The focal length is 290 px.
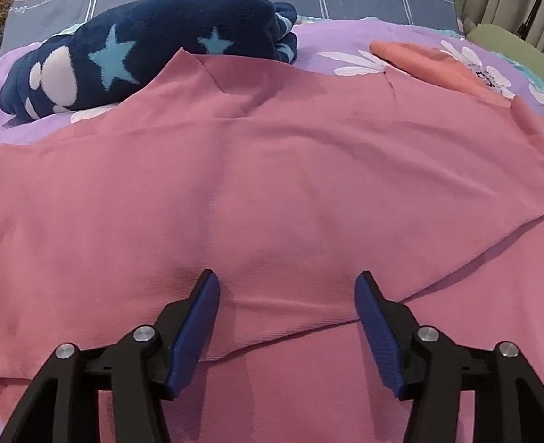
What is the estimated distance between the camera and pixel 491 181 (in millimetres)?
158

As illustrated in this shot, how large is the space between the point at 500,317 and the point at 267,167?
14.5 centimetres

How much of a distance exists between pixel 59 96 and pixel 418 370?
33.5 cm

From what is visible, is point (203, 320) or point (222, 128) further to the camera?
point (222, 128)

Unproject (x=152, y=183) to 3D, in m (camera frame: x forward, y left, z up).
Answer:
(0.140, 0.062, 0.019)

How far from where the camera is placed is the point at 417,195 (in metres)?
0.148

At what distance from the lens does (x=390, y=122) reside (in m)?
0.185

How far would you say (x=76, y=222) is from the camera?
12.0cm

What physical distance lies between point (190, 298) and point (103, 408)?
0.178ft

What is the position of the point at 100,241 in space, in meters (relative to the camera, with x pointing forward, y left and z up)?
(0.116, 0.078, -0.010)

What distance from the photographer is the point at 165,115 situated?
16.8 cm

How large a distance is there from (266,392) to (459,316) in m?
0.089

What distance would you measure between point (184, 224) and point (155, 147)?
58 millimetres

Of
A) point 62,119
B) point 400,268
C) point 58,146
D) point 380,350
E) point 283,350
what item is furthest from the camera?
point 62,119

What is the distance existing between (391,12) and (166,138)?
0.914 m

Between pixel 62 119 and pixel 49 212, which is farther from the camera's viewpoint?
pixel 62 119

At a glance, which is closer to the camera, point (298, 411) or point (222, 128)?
point (298, 411)

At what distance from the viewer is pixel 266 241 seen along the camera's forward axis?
0.126m

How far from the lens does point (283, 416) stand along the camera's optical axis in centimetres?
8.3

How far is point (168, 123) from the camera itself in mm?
163

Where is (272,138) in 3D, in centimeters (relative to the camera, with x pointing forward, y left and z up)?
(16.5, 0.0, 4.8)

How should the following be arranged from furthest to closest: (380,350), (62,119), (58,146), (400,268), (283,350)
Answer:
(62,119)
(58,146)
(400,268)
(283,350)
(380,350)

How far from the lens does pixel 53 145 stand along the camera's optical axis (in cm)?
15.3
